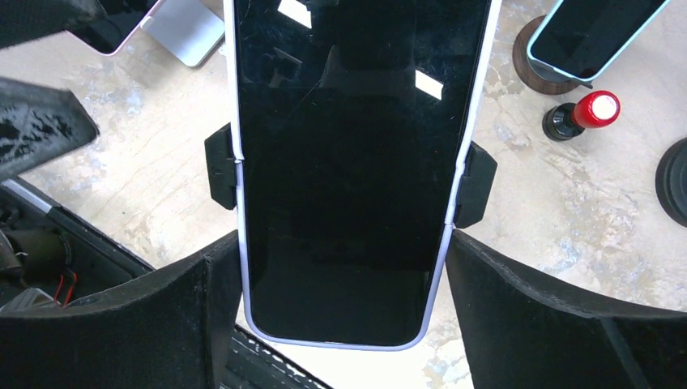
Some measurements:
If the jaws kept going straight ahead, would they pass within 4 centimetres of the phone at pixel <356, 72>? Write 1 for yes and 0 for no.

0

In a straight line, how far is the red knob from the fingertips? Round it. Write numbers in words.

thirty-two centimetres

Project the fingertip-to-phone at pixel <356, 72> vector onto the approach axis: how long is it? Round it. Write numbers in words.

one centimetre

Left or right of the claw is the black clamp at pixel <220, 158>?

left

